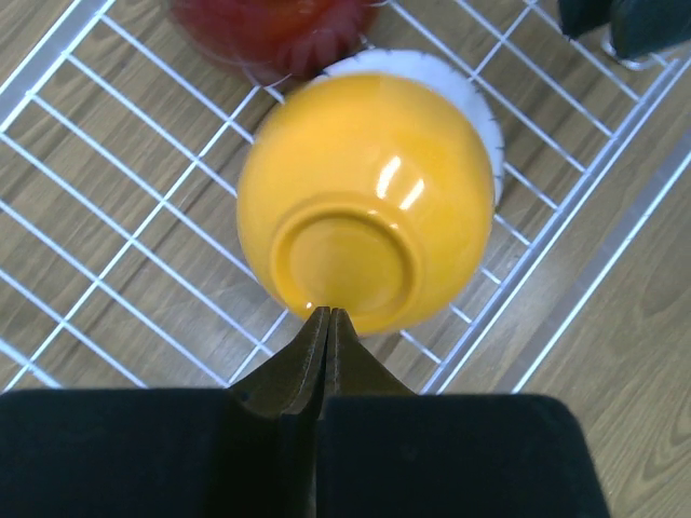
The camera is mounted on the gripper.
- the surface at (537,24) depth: 11 in.
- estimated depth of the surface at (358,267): 5 in.
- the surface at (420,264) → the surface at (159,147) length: 8 in.
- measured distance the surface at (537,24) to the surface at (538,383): 9 in.
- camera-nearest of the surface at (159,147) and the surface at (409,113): The surface at (409,113).
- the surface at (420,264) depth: 5 in.
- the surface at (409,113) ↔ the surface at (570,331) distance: 8 in.
